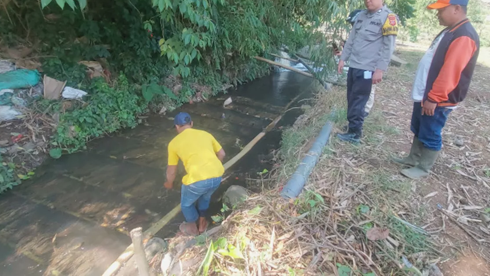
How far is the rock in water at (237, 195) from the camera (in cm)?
358.2
